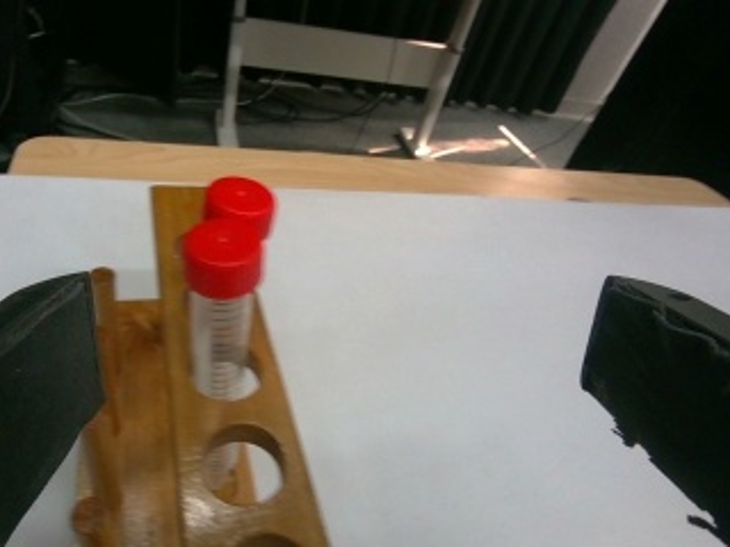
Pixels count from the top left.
**Give me the width of the red cap at pixel [222, 242], please. No need to be exact.**
About 2 cm, judging by the image.

**the depth at the red cap at pixel [222, 242]? No need to be exact.**
The depth is 12 cm.

